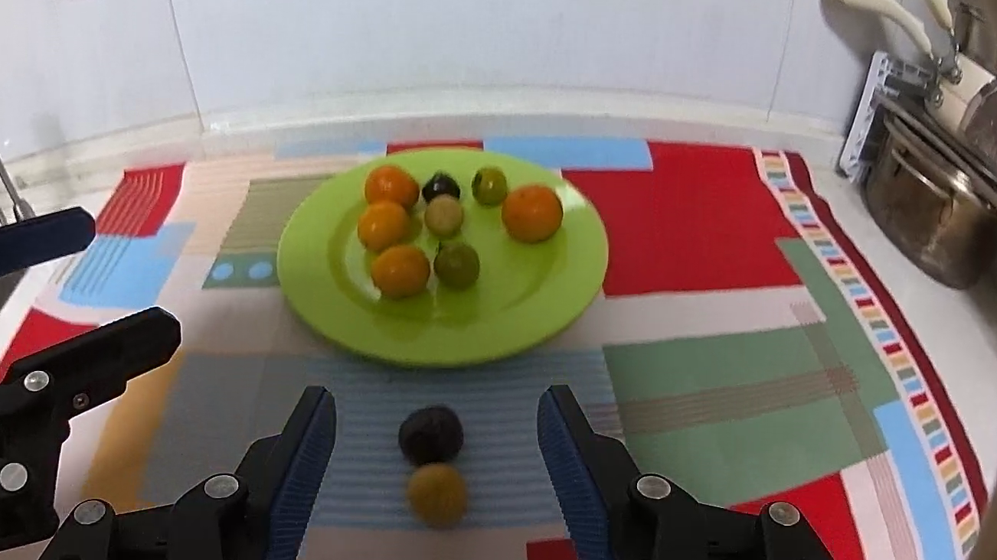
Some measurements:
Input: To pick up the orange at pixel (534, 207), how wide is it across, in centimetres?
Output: It measures about 4.1 centimetres.
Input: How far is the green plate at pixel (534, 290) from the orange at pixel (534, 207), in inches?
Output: Estimated: 2.2 inches.
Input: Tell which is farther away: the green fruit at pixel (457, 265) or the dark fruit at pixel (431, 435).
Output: The green fruit is the more distant one.
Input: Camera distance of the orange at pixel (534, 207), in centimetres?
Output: Close to 30.3 centimetres.
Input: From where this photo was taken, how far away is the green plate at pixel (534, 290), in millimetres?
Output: The depth is 285 millimetres.
